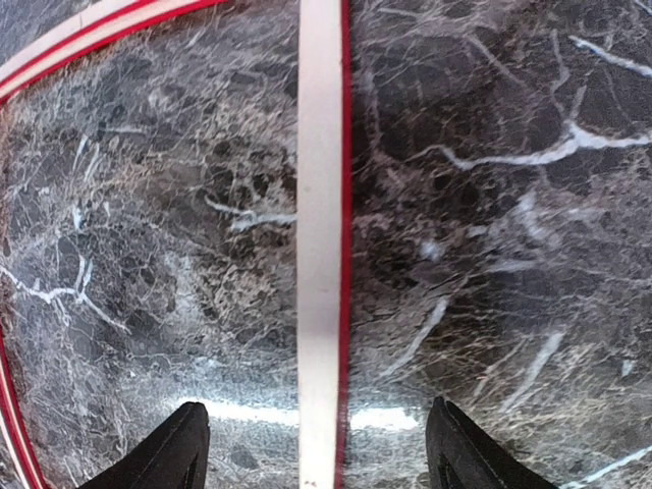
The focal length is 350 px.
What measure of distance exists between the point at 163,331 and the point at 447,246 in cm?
14.1

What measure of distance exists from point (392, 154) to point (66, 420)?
11.55 inches

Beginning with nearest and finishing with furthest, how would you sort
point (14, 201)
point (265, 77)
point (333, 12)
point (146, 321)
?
point (333, 12) → point (265, 77) → point (146, 321) → point (14, 201)

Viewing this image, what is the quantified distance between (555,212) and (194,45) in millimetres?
183

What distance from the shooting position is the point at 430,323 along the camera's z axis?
0.429 feet

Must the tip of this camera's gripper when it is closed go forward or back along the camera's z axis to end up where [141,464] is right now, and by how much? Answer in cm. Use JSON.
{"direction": "back", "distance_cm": 3.4}

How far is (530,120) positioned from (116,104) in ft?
0.681

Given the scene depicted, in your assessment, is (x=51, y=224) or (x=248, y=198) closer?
(x=248, y=198)

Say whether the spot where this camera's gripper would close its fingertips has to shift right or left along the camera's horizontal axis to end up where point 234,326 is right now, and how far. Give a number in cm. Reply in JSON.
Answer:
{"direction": "left", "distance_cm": 3.8}

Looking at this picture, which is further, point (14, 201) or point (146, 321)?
point (14, 201)

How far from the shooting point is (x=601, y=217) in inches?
4.30

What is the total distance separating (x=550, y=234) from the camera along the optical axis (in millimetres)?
116

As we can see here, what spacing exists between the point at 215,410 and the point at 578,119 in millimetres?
215

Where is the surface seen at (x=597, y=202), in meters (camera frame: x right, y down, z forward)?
(0.114, -0.018, 0.109)

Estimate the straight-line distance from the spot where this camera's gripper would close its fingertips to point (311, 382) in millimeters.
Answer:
30

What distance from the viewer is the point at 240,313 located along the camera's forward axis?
152 mm

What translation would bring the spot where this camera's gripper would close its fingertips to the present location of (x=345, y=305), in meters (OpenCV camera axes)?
(0.010, -0.030, 0.035)

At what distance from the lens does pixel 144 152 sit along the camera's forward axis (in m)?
0.161

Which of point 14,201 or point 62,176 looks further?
point 14,201

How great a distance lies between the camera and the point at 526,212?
118 millimetres

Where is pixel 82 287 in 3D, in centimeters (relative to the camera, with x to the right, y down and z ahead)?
(-14.4, 2.6, 18.1)

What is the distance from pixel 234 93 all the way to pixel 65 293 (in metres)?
0.167

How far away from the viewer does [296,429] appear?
0.149m

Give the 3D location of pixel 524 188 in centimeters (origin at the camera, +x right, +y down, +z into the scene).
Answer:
(8.0, -2.2, 11.8)

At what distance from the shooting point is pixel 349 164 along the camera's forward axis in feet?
0.436

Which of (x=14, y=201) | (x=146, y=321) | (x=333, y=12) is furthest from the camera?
(x=14, y=201)

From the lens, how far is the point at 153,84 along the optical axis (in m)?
0.158
